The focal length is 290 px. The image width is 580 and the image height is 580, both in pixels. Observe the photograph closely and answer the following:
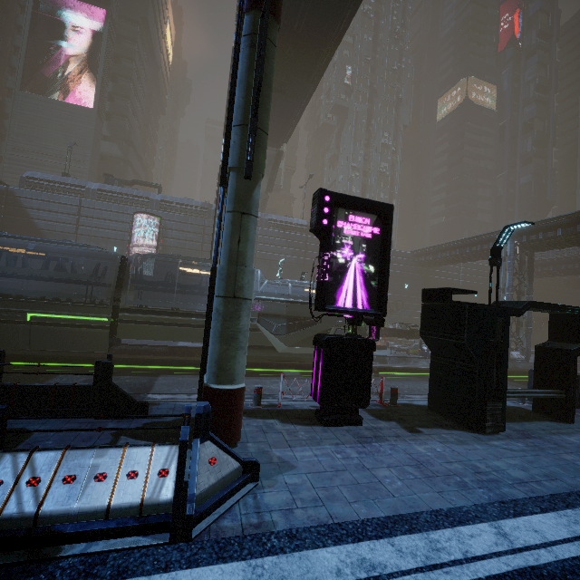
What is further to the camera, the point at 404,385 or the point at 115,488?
the point at 404,385

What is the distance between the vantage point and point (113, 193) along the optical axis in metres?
30.3

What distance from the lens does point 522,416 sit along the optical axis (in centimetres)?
963

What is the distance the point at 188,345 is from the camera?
18.0 m

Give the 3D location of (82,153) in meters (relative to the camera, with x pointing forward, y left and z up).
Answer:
(38.84, 27.74, 18.27)

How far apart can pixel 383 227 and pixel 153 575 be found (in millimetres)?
8088

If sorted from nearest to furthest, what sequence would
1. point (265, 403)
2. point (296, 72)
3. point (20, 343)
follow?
point (265, 403) → point (20, 343) → point (296, 72)

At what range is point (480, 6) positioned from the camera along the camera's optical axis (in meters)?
66.2

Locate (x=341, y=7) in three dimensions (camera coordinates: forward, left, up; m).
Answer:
(16.53, -2.92, 16.09)

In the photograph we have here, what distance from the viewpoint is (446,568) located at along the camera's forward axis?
343 cm

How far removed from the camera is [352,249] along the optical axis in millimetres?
7883

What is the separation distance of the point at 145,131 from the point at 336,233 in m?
66.7

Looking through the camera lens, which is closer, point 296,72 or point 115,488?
point 115,488

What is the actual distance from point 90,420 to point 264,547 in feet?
16.7

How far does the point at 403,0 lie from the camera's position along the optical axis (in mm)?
60188

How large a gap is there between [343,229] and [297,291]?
11.6 metres

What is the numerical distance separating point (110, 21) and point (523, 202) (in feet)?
261

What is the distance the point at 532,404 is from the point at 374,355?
11.2 meters

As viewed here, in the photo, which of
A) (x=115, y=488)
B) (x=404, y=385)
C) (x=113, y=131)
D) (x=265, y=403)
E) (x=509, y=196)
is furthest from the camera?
(x=509, y=196)

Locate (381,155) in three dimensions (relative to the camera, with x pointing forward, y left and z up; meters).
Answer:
(55.56, -17.45, 25.78)

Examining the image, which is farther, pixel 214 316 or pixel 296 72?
pixel 296 72

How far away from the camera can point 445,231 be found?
214ft

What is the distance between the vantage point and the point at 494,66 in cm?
6594
